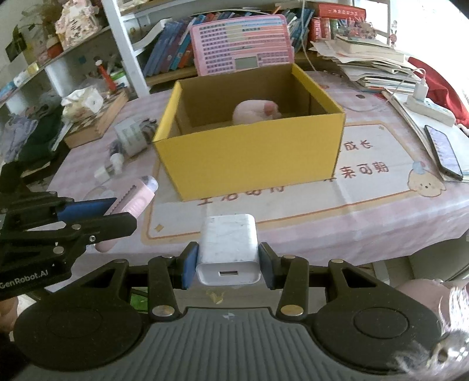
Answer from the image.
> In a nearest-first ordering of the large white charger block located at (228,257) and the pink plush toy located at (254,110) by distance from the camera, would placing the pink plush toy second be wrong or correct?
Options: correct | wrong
correct
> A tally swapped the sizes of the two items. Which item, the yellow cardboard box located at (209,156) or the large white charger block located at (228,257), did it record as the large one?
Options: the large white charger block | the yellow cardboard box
the large white charger block
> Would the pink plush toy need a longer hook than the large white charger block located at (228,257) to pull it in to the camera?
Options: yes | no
yes
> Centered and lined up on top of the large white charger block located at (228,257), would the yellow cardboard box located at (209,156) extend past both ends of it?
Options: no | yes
yes
